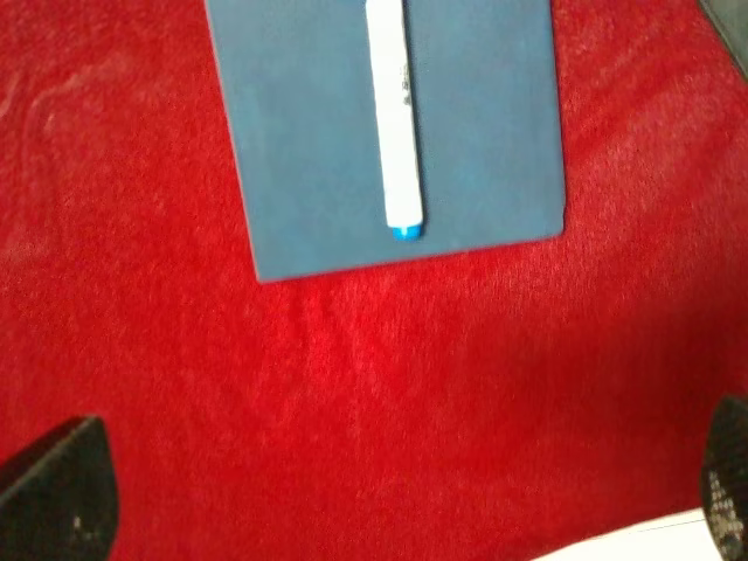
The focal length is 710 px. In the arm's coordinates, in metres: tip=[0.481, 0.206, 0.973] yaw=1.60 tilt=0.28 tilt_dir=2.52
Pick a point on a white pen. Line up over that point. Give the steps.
White pen: pixel (403, 219)
Spot straight below the gripper: (307, 263)
Offset right in the picture ≈ 0.043 m
Offset up in the picture ≈ 0.022 m
Picture right, in the arm's axes = (cos(yaw), sin(yaw)) = (cos(1.60), sin(1.60)) = (-0.029, 1.000)
Picture up, in the arm's axes = (-sin(yaw), cos(yaw)) = (-1.000, -0.029)
Move = offset right × picture right + offset up × picture up = 0.043 × (-0.029, 1.000) + 0.022 × (-1.000, -0.029) = (-0.023, 0.042) m
Target = tip + move = (0.481, 0.206) + (-0.023, 0.042) = (0.458, 0.248) m
Length of the move = √((-0.023)² + 0.042²) = 0.048 m
Already lined up (within 0.02 m)? 0.048 ≥ 0.02, so no
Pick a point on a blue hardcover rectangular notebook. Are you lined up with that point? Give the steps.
Blue hardcover rectangular notebook: pixel (295, 67)
Spot straight below the gripper: (307, 263)
Offset right in the picture ≈ -0.003 m
Offset up in the picture ≈ 0.089 m
Picture right, in the arm's axes = (cos(yaw), sin(yaw)) = (cos(1.60), sin(1.60)) = (-0.029, 1.000)
Picture up, in the arm's axes = (-sin(yaw), cos(yaw)) = (-1.000, -0.029)
Move = offset right × picture right + offset up × picture up = -0.003 × (-0.029, 1.000) + 0.089 × (-1.000, -0.029) = (-0.089, -0.006) m
Target = tip + move = (0.481, 0.206) + (-0.089, -0.006) = (0.392, 0.200) m
Length of the move = √((-0.089)² + (-0.006)²) = 0.089 m
Lined up (within 0.02 m)? 0.089 ≥ 0.02, so no
